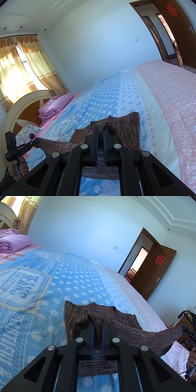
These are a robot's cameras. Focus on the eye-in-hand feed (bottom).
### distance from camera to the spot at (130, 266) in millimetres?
4199

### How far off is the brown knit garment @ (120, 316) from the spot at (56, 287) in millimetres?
339

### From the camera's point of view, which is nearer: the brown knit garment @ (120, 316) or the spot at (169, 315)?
brown knit garment @ (120, 316)

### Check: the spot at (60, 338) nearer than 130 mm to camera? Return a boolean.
False

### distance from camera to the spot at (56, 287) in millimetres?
414

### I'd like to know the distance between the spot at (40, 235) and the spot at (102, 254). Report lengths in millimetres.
1610

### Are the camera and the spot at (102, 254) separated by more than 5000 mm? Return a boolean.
False

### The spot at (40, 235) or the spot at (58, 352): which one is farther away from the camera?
spot at (40, 235)

